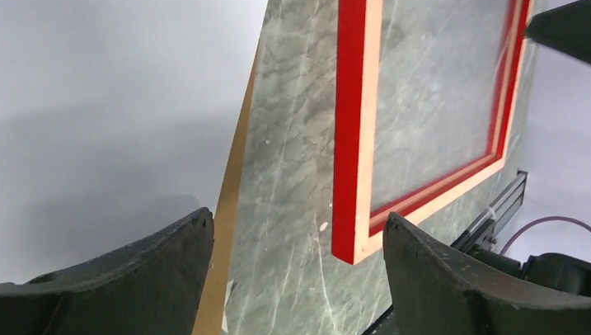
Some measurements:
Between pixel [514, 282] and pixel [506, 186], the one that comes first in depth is pixel [514, 282].
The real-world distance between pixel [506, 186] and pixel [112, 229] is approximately 613 millimetres.
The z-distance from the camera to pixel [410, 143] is 308 millimetres.
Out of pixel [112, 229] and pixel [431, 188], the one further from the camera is pixel [431, 188].
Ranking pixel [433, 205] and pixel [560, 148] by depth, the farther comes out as pixel [560, 148].
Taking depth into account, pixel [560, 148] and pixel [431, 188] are 421 millimetres apart.
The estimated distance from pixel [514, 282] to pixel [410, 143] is 241 millimetres.
